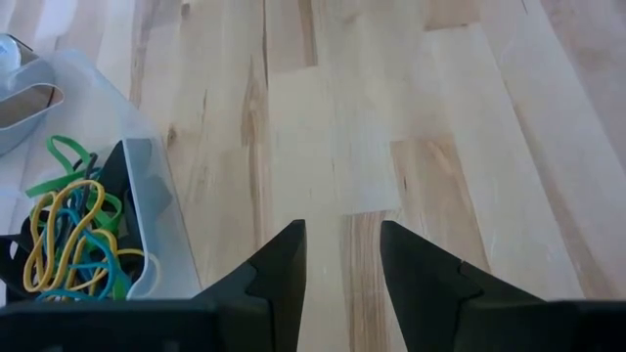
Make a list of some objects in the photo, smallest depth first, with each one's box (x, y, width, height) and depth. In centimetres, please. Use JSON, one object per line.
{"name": "blue rubber band", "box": [59, 208, 58, 91], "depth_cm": 18.6}
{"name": "yellow rubber band", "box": [66, 229, 51, 61], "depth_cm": 19.0}
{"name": "yellow rubber band", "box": [22, 180, 83, 112], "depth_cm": 19.4}
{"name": "black plastic part", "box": [117, 190, 27, 92], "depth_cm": 19.5}
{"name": "green rubber band", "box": [87, 193, 35, 40], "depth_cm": 20.2}
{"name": "green rubber band", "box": [25, 135, 65, 63], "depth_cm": 22.2}
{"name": "black plastic part", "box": [99, 141, 31, 58], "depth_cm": 22.6}
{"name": "clear plastic bin", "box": [0, 51, 200, 248], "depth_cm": 28.9}

